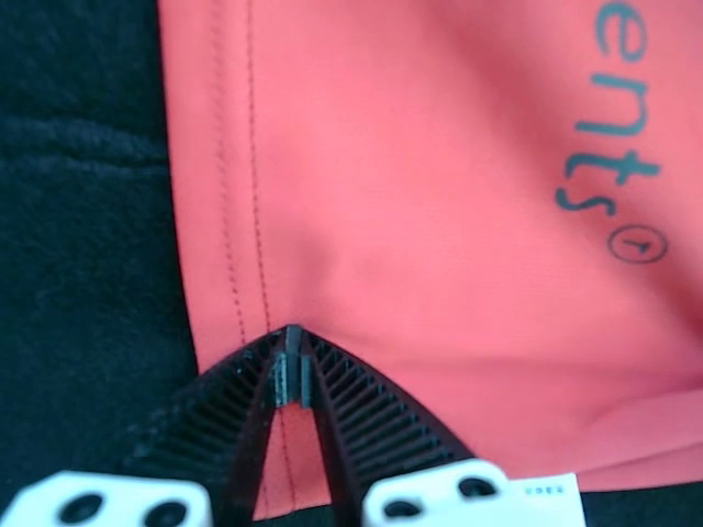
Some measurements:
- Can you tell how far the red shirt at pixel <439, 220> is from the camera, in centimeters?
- About 13.5 cm.
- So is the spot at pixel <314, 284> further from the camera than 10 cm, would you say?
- Yes.
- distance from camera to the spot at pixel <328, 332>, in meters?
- Roughly 0.136 m from the viewpoint.
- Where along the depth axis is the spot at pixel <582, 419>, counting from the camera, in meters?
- It's roughly 0.166 m from the lens.
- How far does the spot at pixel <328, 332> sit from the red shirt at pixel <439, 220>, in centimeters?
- ~4.3 cm
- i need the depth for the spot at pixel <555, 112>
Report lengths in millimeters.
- I'd estimate 127 mm.
